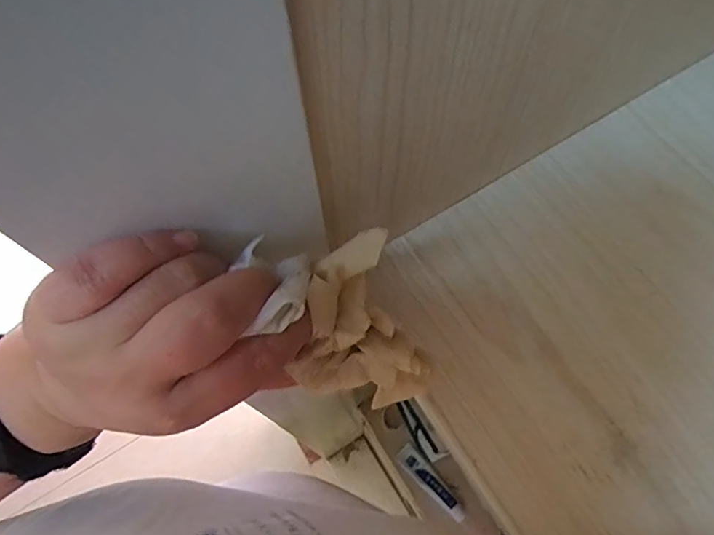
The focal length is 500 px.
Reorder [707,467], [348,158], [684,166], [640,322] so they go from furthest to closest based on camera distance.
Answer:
[684,166], [640,322], [707,467], [348,158]

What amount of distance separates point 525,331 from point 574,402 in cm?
4.7

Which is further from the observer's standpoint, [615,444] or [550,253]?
[550,253]

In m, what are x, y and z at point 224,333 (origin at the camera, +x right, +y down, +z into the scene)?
(-0.045, 0.022, 0.170)

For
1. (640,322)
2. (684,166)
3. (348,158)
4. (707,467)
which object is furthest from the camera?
(684,166)

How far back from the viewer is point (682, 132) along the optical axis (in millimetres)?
352

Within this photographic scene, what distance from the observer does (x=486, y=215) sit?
334mm

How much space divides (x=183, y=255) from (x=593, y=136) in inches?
11.73

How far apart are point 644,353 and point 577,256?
0.225ft

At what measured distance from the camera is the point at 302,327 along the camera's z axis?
7.34 inches

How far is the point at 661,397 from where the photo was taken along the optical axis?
28.2 cm

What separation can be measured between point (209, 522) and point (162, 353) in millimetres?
118

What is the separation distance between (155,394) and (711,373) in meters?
0.295

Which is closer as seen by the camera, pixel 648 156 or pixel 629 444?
pixel 629 444

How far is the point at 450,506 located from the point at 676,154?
59.6cm

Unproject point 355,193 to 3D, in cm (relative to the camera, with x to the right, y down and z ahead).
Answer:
(-0.1, -3.7, 24.8)

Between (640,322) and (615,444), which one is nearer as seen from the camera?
(615,444)

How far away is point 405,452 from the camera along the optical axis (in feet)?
2.609

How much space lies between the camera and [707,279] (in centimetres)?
31.0

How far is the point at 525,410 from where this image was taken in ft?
0.928

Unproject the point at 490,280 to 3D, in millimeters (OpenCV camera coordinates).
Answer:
(84, 8, 315)

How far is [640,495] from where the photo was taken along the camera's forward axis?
26.1 cm

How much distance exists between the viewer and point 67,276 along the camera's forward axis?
0.161 metres
